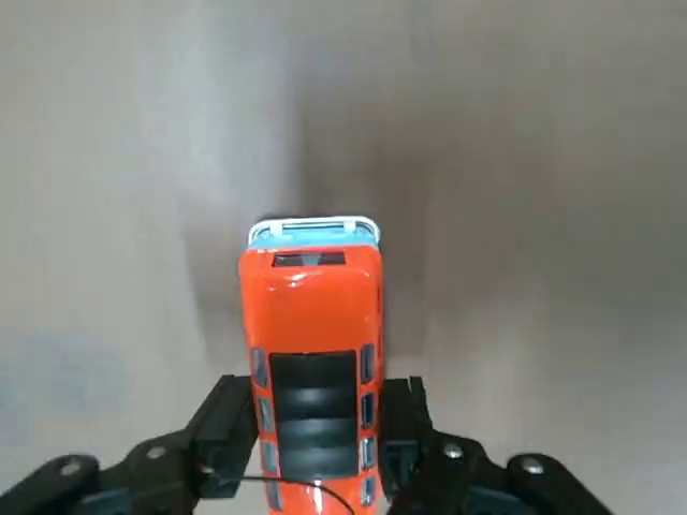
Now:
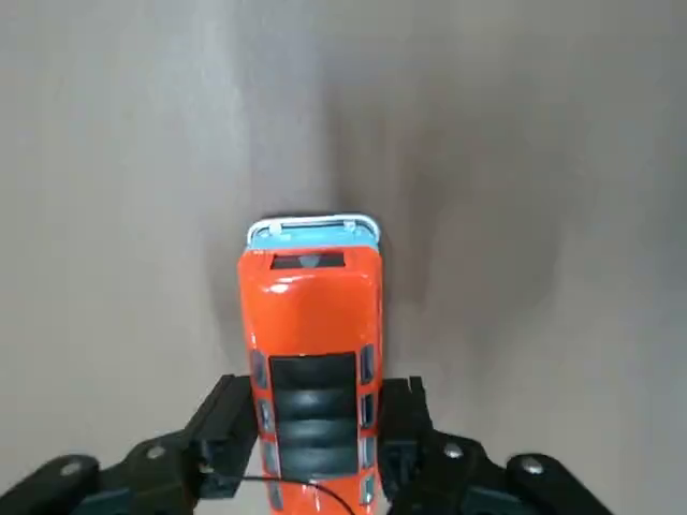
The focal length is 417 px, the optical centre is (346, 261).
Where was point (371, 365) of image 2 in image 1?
moved
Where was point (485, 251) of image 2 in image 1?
out of view
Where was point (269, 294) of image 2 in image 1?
moved
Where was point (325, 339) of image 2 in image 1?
moved
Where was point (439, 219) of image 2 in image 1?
out of view
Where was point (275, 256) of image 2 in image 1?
moved
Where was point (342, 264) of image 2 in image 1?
moved
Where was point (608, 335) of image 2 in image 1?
out of view
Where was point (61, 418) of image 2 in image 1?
out of view
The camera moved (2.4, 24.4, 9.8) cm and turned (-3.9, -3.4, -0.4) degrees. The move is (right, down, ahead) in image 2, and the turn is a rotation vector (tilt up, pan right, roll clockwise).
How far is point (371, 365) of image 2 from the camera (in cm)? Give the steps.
Same point in image 1: it moved, so can't triangulate
Depth ~ 13.1 cm
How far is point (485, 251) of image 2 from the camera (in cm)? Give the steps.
Same point in image 1: out of view, so can't triangulate
Depth ~ 17.0 cm
